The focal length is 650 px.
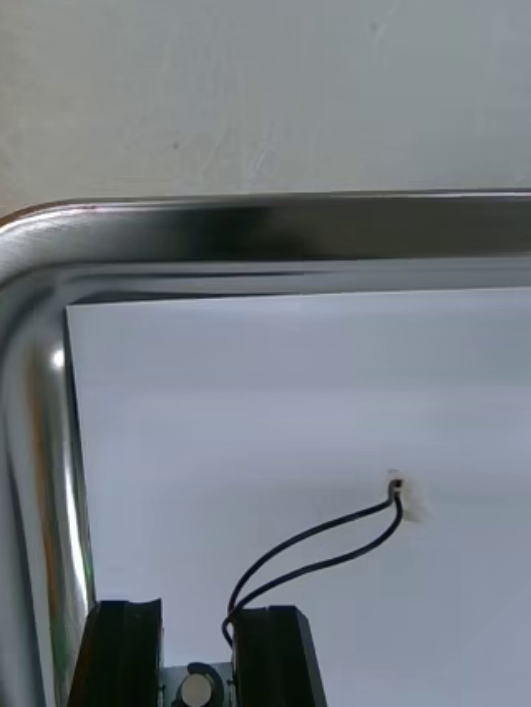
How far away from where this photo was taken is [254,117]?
139 millimetres

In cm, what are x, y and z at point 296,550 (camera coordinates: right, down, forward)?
(0.7, 4.9, 16.8)

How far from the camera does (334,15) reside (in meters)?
0.135

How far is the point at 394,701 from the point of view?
0.184 m

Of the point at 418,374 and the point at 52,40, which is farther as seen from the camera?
the point at 418,374

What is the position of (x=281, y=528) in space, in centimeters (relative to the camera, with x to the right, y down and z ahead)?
(0.4, 4.3, 16.6)

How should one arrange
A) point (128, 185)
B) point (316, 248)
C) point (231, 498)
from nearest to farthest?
point (316, 248)
point (128, 185)
point (231, 498)

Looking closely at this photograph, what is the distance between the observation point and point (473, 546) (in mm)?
172

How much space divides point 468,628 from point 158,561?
83 mm

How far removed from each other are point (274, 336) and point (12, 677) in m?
0.099

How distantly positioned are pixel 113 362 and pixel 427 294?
7.3 cm

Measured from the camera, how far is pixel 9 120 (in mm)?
136

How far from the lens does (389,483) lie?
6.49 inches

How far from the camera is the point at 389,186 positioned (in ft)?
0.479

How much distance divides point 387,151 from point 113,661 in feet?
0.369

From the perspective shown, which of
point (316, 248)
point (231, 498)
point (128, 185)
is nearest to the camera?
point (316, 248)

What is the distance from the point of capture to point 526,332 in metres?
0.156

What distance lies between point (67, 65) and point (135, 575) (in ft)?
0.403

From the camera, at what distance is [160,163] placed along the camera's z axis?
0.461ft

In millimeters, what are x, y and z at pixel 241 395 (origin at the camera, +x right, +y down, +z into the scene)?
(-6, 10, 155)

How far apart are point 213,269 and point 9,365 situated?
0.172 feet

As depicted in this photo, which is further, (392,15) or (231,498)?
(231,498)

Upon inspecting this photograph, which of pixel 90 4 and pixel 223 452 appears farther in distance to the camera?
pixel 223 452
